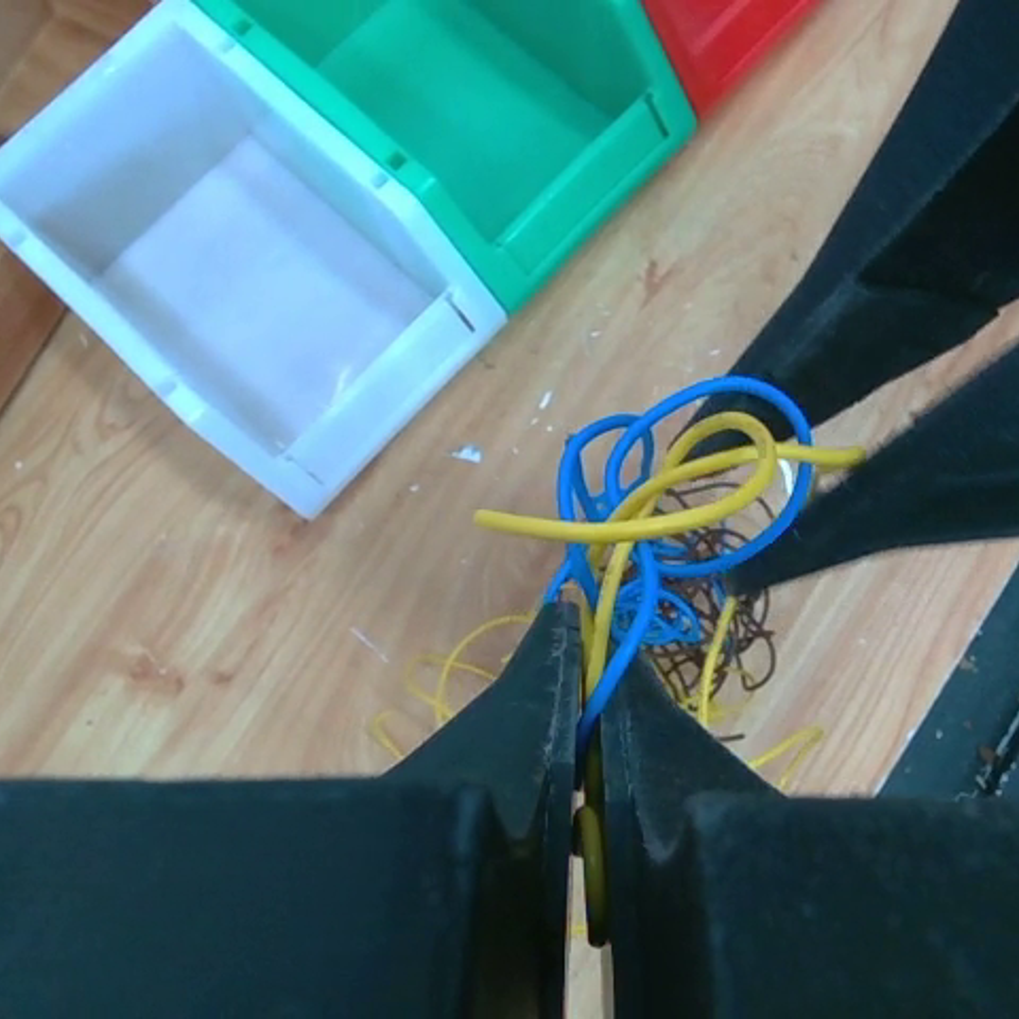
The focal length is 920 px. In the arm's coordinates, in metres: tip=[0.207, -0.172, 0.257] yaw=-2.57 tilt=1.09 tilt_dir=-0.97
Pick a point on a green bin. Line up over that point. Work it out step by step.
Green bin: pixel (512, 100)
Where the gripper would land: (626, 689)
Error right in the image: about -0.057 m
Error up in the image: about 0.277 m
Image right, in the arm's axes = (cos(yaw), sin(yaw)) = (cos(-2.57), sin(-2.57)) = (-0.841, -0.541)
Image up, in the arm's axes = (-sin(yaw), cos(yaw)) = (0.541, -0.841)
Move = error right * image right + error up * image up = -0.057 * (-0.841, -0.541) + 0.277 * (0.541, -0.841) = (0.198, -0.202) m
New position = tip + move = (0.207, -0.172) + (0.198, -0.202) = (0.405, -0.374) m
Length of the move = sqrt(0.198^2 + (-0.202)^2) = 0.283 m
Already lined up (within 0.02 m)? 0.283 >= 0.02, so no
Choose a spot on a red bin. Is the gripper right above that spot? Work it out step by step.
Red bin: pixel (705, 47)
Where the gripper would land: (626, 689)
Error right in the image: about 0.032 m
Error up in the image: about 0.268 m
Image right, in the arm's axes = (cos(yaw), sin(yaw)) = (cos(-2.57), sin(-2.57)) = (-0.841, -0.541)
Image up, in the arm's axes = (-sin(yaw), cos(yaw)) = (0.541, -0.841)
Move = error right * image right + error up * image up = 0.032 * (-0.841, -0.541) + 0.268 * (0.541, -0.841) = (0.118, -0.243) m
New position = tip + move = (0.207, -0.172) + (0.118, -0.243) = (0.325, -0.415) m
Length of the move = sqrt(0.118^2 + (-0.243)^2) = 0.270 m
Lined up (within 0.02 m)? 0.270 >= 0.02, so no
